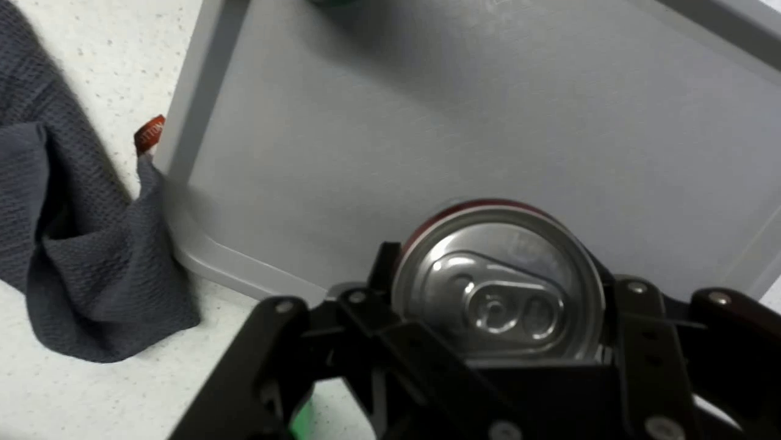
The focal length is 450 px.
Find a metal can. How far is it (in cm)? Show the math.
Position in the image: (497, 283)
Opposite edges: (394, 279), (599, 279)
Size in the image = 599 - 394 = 205 px
Physical size ~ 5.9 cm
Depth = focal length * physical size / size in the image = 450 * 5.9 / 205 = 13.0 cm
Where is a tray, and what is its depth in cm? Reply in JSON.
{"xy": [367, 109], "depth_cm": 28.8}
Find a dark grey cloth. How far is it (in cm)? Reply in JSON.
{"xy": [96, 275], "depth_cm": 28.8}
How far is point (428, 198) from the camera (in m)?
0.31
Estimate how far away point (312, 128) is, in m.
0.29
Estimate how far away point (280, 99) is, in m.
0.28
